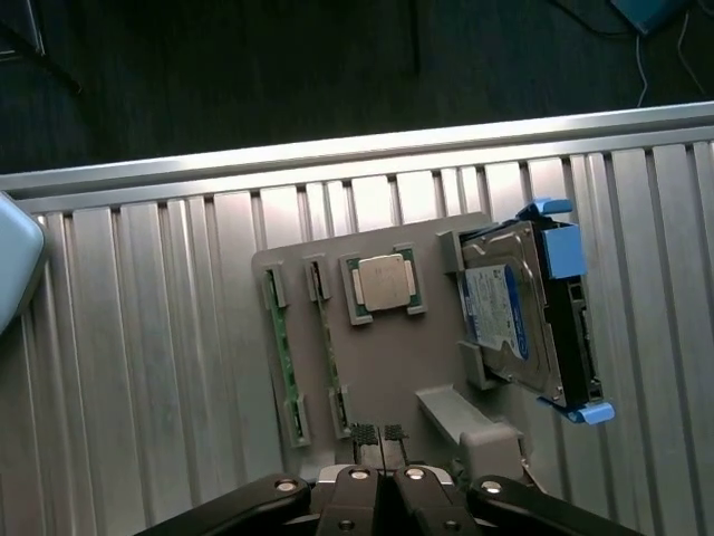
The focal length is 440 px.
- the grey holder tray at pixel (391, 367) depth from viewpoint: 37 cm
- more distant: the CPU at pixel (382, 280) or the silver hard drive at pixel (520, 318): the CPU
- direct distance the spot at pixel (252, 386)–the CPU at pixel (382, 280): 14 cm
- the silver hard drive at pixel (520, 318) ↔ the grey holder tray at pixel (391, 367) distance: 14 cm
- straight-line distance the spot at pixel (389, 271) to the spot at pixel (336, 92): 104 cm
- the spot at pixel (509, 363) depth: 29 cm
